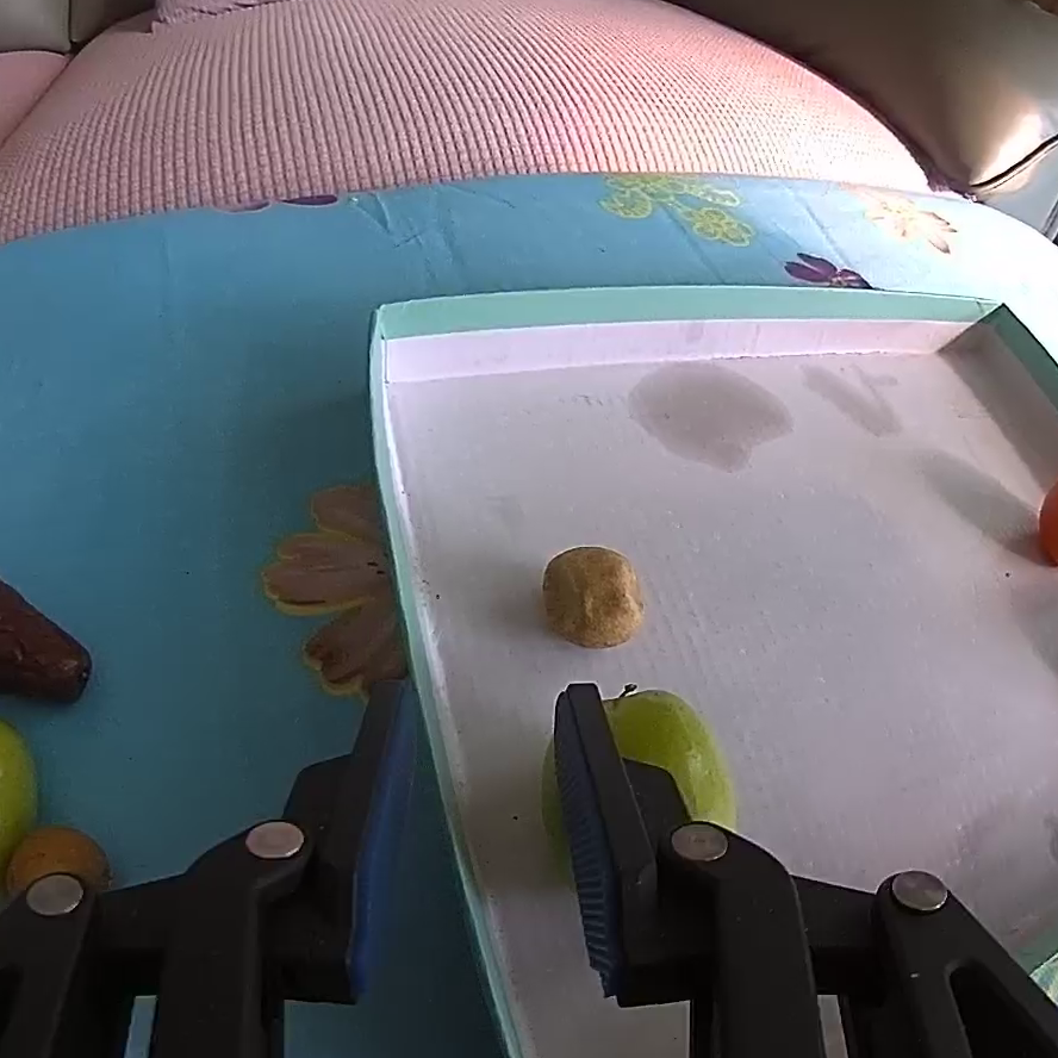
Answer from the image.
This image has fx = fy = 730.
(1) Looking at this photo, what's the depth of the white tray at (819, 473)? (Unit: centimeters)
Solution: 23 cm.
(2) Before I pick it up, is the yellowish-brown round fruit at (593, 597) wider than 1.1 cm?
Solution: Yes.
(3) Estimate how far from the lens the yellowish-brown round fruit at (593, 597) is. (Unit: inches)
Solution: 7 in.
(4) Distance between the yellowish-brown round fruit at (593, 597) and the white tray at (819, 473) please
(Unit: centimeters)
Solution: 11 cm.
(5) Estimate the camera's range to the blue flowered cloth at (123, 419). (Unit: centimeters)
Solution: 22 cm.
